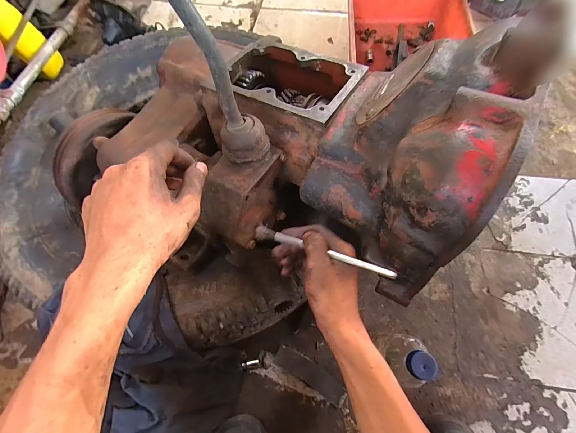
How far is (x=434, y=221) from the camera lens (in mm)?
220

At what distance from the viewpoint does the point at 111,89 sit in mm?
623

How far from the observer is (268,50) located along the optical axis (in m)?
0.47

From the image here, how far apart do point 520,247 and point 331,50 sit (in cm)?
73.7

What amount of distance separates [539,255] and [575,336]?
160 millimetres

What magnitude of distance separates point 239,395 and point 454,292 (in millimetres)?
471

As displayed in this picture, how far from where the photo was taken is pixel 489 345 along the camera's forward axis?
1.795 feet

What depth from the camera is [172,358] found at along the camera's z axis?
435 millimetres

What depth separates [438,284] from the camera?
595mm

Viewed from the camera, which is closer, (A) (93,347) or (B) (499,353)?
(A) (93,347)

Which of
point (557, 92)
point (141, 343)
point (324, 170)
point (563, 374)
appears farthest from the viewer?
point (557, 92)

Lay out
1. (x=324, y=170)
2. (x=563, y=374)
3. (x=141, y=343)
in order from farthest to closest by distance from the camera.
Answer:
(x=563, y=374), (x=141, y=343), (x=324, y=170)

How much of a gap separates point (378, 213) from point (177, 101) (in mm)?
376

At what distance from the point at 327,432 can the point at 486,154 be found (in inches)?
21.03

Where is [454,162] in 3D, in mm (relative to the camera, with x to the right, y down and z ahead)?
(115, -37, 197)

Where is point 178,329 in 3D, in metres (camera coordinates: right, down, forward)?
(-0.160, 0.164, 0.414)

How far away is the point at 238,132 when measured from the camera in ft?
1.10

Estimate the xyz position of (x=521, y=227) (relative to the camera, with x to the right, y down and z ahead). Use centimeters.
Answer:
(51.3, 2.3, 62.5)

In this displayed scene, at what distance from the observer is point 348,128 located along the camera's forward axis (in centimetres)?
35.9

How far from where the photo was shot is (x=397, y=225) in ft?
0.87

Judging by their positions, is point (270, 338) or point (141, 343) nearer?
point (141, 343)

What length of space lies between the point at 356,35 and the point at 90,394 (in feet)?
3.42

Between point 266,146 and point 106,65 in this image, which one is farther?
point 106,65
